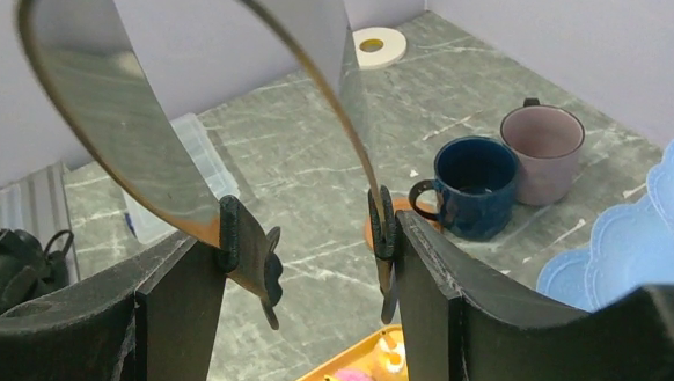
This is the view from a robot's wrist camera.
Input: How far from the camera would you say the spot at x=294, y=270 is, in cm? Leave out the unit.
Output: 59.3
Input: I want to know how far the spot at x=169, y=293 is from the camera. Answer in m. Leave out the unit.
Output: 0.097
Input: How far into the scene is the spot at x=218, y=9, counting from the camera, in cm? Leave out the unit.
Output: 75.6
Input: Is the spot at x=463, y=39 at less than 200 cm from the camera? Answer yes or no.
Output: Yes
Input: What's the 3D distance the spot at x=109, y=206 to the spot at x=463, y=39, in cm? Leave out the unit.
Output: 62.8
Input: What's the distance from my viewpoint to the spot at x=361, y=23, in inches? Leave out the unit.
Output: 35.9
